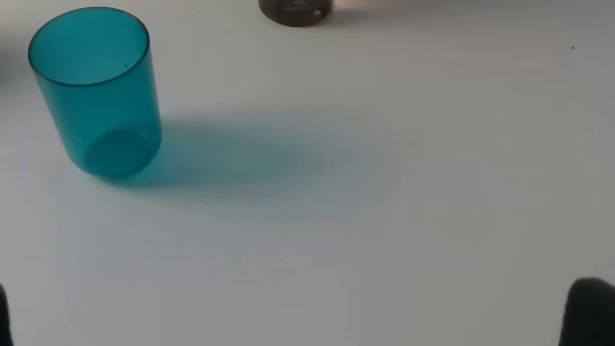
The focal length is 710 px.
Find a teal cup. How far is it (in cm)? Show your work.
Position in the image: (90, 56)
Edge pixels: (74, 11), (138, 169)
Apparent size = √((138 − 74)² + (169 − 11)²) = 170 px
Physical size ≈ 10.9 cm
Distance = focal length × physical size / apparent size = 710 × 10.9 / 170 = 45.5 cm
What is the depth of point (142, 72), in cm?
41.2
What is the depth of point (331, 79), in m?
0.533
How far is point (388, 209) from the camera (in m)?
0.453
